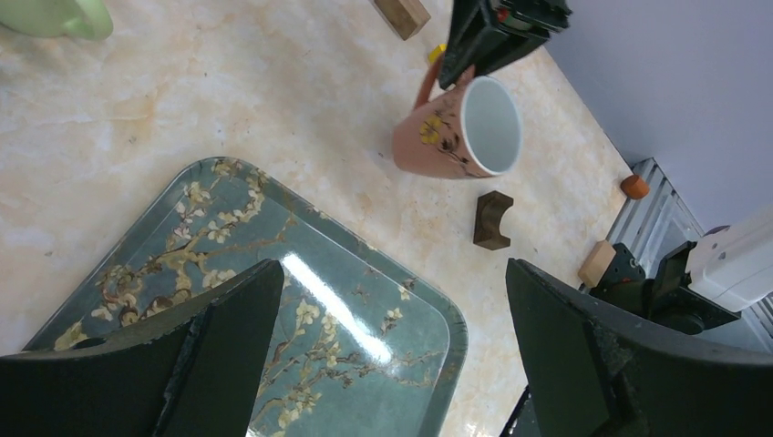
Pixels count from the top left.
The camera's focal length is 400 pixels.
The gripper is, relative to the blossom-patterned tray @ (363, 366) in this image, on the right.
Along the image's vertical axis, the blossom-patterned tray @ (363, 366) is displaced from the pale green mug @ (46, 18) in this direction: down.
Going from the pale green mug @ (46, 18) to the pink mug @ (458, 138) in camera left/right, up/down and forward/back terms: 29.2 centimeters to the right, 8.0 centimeters down and 2.5 centimeters forward.
